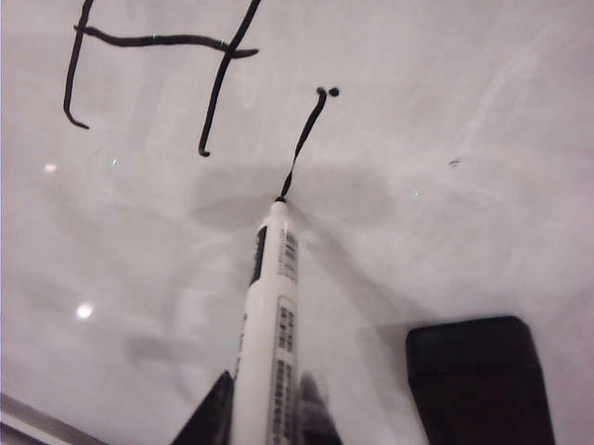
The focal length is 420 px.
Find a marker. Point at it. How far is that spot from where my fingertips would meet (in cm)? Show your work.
Where the fingertips would meet: at (262, 385), depth ≈ 9.6 cm
Marker: at (266, 361), depth ≈ 9.6 cm
Ahead = object depth - fingertip depth = 9.6 - 9.6 = 0.0 cm
Right of the fingertips ≈ 0.1 cm
Down from the fingertips ≈ -0.5 cm
Total distance = √(ahead² + right² + down²) = √(0.0² + 0.1² + (-0.5)²) = 0.5 cm
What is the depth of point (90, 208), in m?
0.197
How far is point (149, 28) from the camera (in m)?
0.152
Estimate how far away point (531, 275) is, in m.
0.162
